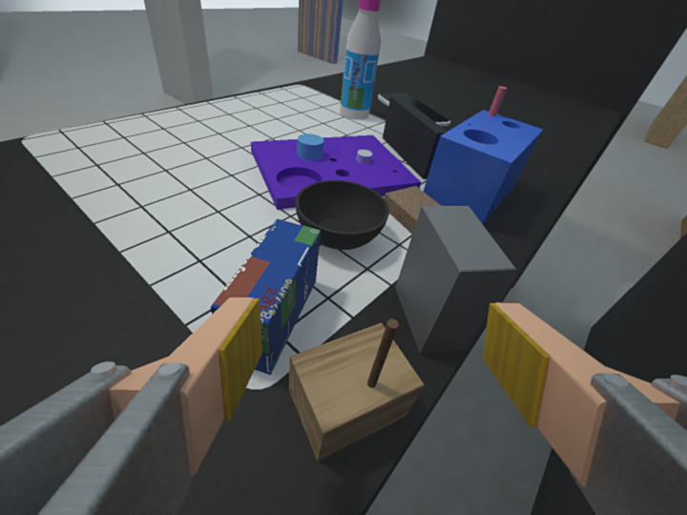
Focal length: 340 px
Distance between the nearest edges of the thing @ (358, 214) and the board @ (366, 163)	1.7 centimetres
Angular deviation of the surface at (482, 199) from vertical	0 degrees
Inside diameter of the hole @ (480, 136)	3.8 centimetres
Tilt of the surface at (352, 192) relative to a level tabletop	77 degrees
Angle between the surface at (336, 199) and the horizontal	62 degrees
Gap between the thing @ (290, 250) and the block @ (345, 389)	1.5 centimetres
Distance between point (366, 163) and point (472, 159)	13.2 centimetres
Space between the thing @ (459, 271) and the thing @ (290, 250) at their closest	6.8 centimetres
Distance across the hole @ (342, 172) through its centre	1.7 centimetres
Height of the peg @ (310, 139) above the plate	2.0 centimetres
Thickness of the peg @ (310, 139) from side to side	3.2 centimetres
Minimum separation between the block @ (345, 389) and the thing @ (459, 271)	3.4 centimetres
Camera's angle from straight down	48 degrees
